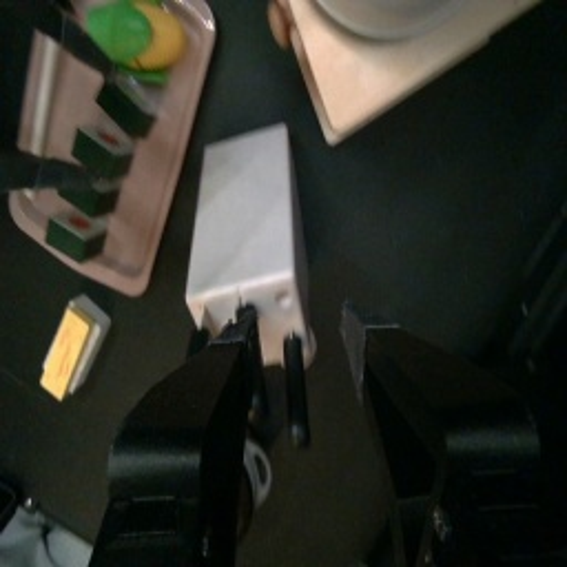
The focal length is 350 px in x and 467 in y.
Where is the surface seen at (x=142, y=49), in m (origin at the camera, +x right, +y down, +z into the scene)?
(-0.112, -0.137, 0.271)

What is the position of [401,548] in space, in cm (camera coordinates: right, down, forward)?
(3.4, 5.8, 10.1)

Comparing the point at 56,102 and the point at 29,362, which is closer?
the point at 56,102

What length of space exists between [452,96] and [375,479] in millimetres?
296

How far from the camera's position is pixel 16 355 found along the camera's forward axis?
0.393 meters

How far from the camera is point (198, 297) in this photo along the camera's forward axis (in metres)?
0.216

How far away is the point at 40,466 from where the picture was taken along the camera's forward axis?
41.8 centimetres

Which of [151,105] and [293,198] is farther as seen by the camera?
[151,105]

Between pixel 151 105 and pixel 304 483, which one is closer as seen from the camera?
pixel 151 105

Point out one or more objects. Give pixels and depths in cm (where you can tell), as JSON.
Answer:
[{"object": "dark handle", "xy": [291, 382]}, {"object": "pale cream wedge-shaped knife block", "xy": [244, 211], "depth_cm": 24.2}]

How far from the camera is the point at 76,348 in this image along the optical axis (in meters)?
0.344

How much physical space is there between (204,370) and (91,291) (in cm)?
32.9

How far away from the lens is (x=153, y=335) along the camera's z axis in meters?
0.370

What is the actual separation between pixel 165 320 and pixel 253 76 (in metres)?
0.203

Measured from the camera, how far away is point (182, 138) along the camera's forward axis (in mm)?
317

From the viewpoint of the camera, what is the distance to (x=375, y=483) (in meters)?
0.376

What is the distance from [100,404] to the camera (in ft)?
1.289

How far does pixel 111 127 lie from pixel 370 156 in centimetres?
24.4
